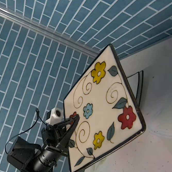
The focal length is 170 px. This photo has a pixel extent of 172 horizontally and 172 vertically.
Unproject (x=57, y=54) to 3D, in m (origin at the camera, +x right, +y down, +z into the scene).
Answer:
(-0.145, -0.144, 0.868)

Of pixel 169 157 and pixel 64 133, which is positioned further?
pixel 169 157

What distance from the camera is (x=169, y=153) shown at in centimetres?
49.6

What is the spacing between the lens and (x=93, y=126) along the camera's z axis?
38.1 centimetres

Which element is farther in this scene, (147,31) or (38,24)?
(38,24)

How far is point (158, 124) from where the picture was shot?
55.9 centimetres

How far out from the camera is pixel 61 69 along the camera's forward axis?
868 mm

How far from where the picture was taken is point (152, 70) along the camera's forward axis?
2.221ft

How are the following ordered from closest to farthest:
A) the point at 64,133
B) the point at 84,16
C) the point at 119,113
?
1. the point at 119,113
2. the point at 64,133
3. the point at 84,16

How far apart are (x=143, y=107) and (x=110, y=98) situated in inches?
12.22

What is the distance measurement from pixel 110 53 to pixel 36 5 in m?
0.467

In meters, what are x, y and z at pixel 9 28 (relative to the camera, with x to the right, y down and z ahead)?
(-0.366, -0.259, 0.786)

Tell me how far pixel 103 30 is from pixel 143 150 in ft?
1.458

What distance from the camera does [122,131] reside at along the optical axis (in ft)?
1.041

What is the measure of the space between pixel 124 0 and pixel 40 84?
1.526ft

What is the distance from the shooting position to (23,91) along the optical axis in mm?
777

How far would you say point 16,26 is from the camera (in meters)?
0.799

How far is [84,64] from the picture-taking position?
3.016 feet

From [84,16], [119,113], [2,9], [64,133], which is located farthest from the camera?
[2,9]

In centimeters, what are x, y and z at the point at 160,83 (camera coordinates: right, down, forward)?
(21.7, -0.4, 61.8)

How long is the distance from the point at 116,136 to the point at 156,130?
27.2 cm

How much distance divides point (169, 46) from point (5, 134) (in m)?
0.702

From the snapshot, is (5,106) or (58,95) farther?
(58,95)
